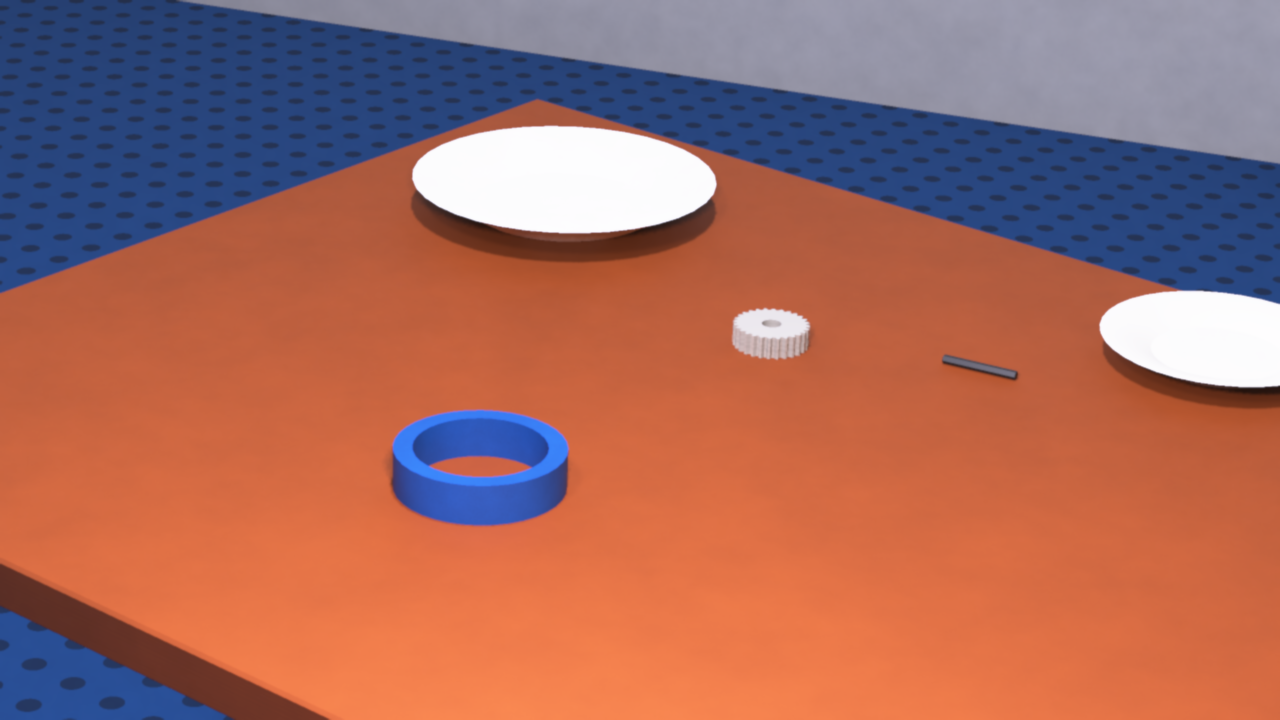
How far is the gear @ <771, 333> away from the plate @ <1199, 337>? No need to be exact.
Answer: 0.3 metres
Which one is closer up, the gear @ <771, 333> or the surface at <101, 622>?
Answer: The surface at <101, 622>, it seems.
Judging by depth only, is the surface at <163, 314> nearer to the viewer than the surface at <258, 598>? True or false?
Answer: False
